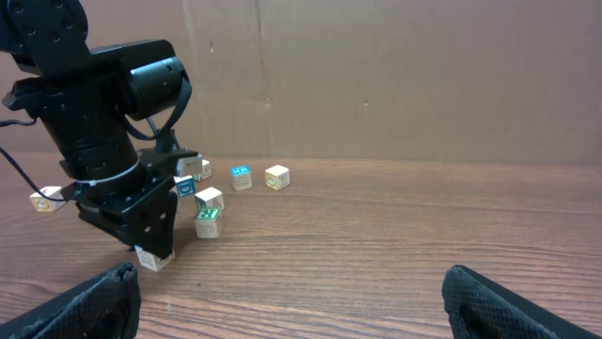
Is the surface at <283, 176> further back in the scene than the surface at <71, 56>? Return a boolean.
true
Is the surface at <474, 227> further back in the scene than the surface at <278, 142>? Return a boolean.
false
Is the surface at <518, 65> further back in the scene than the surface at <322, 249>? Return a boolean.
true
Is the camera more than 95 centimetres away from the surface at <299, 130>? Return a boolean.
false
How far would I have to move to get from the surface at <474, 227> to the surface at <299, 130> in a straight line, in centimetres? Roughly is fine. Tell me briefly.
Roughly 35 centimetres in a straight line.
